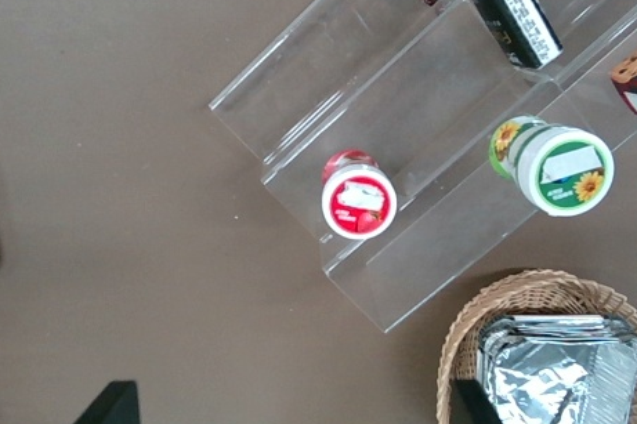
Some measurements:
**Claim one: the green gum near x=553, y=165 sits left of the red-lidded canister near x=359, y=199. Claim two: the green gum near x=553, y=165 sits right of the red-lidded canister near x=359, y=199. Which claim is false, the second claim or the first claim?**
the first claim

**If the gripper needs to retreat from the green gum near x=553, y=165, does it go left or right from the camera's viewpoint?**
left

